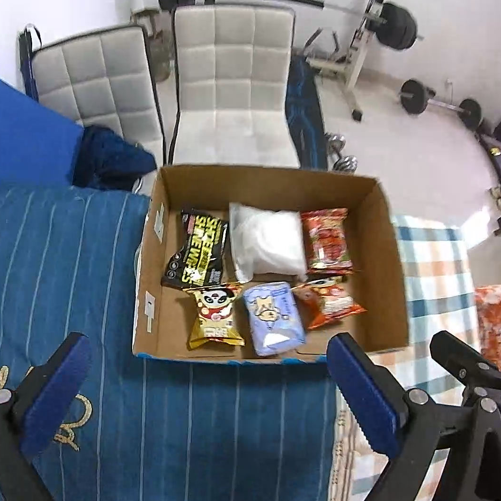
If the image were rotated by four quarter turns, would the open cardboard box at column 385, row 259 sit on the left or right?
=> Right
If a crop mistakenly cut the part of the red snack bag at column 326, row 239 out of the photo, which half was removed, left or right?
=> Right
